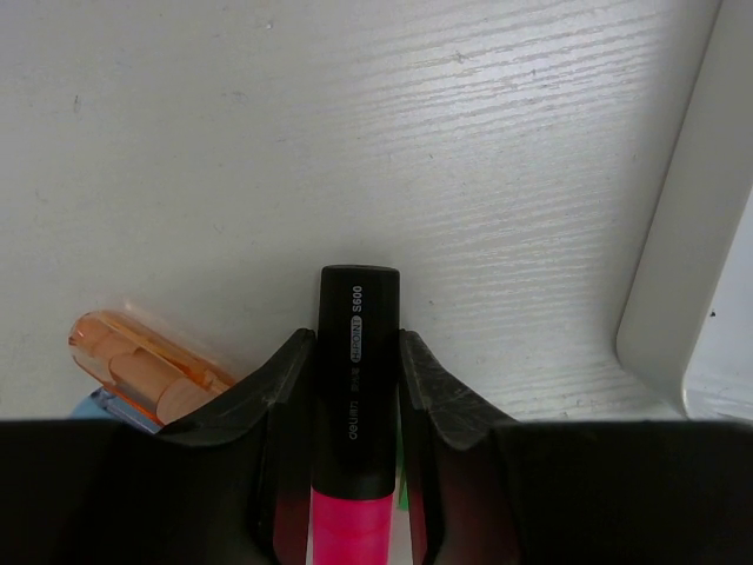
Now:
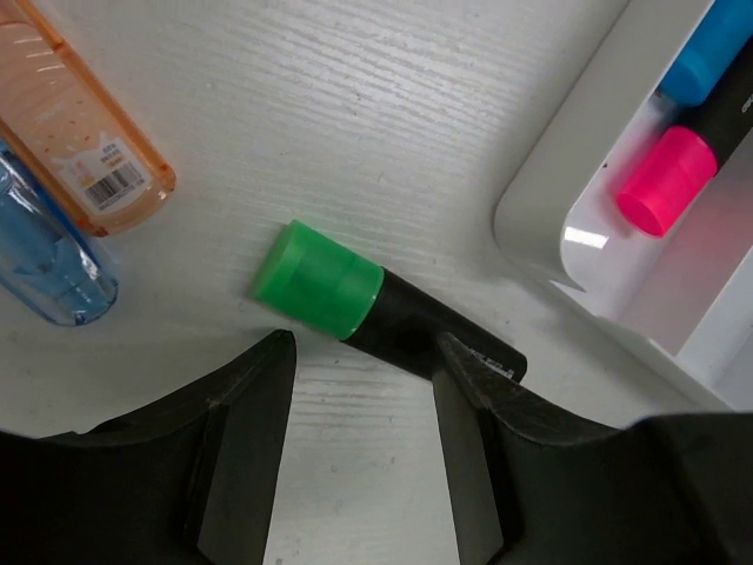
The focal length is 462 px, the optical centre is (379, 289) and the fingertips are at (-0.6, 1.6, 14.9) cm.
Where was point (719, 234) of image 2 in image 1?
out of view
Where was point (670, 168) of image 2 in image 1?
out of view
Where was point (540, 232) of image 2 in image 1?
[663, 378]
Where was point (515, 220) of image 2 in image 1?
[635, 356]
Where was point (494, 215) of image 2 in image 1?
[615, 342]
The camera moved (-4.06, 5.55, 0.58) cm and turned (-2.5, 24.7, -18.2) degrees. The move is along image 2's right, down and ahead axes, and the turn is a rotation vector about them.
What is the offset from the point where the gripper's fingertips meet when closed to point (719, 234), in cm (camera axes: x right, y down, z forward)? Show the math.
In image 1: out of view, so can't triangulate
Depth by eye: about 17.6 cm
Right of the camera = (x - centre x) * depth / focal length = (719 - 379) * 17.6 / 462 = 13.0 cm
Down from the camera = (y - centre y) * depth / focal length = (234 - 289) * 17.6 / 462 = -2.1 cm
Offset = (right, down, depth) - fingertips = (13.0, -2.1, 17.6) - (-0.6, 1.6, 14.9) = (13.6, -3.7, 2.7) cm
If I closed now, would that point be between the fingertips? no
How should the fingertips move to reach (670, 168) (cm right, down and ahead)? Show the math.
In image 1: out of view, so can't triangulate
Depth by eye: about 16.4 cm
Right of the camera = (x - centre x) * depth / focal length = (670 - 379) * 16.4 / 462 = 10.3 cm
Down from the camera = (y - centre y) * depth / focal length = (168 - 289) * 16.4 / 462 = -4.3 cm
Offset = (right, down, depth) - fingertips = (10.3, -4.3, 16.4) - (-0.6, 1.6, 14.9) = (10.9, -5.9, 1.5) cm
If I closed now, would that point be between the fingertips? no
